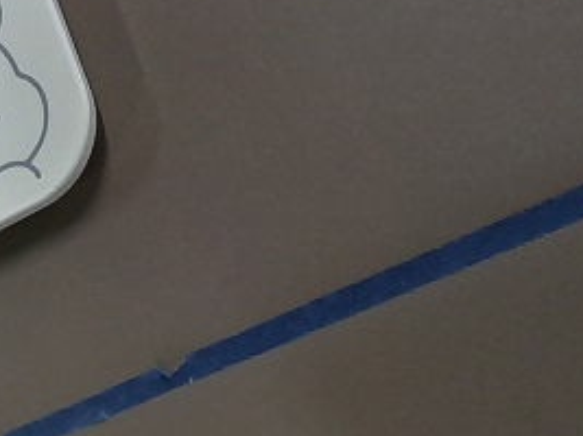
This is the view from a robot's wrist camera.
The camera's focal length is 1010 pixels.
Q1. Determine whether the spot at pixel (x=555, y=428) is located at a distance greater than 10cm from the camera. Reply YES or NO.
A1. YES

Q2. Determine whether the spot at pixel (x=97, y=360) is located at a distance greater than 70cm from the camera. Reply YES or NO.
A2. NO

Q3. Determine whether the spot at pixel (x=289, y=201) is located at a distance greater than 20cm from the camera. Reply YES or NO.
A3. YES

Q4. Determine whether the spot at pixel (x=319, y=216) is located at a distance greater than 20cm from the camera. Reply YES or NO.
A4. YES

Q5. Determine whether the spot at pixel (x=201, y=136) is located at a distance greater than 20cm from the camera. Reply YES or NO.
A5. YES

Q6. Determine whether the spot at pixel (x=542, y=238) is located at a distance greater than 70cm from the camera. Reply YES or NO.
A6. NO

